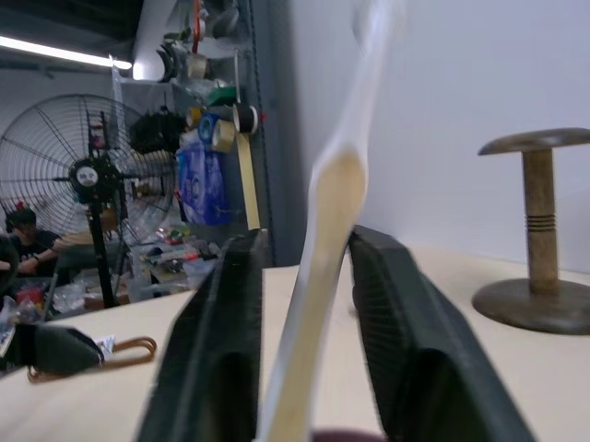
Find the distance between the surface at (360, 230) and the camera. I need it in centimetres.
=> About 9.3 cm
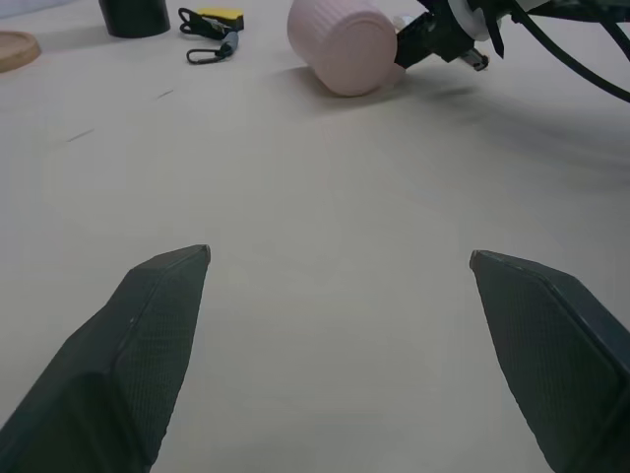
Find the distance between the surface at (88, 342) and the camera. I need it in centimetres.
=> About 5.9 cm
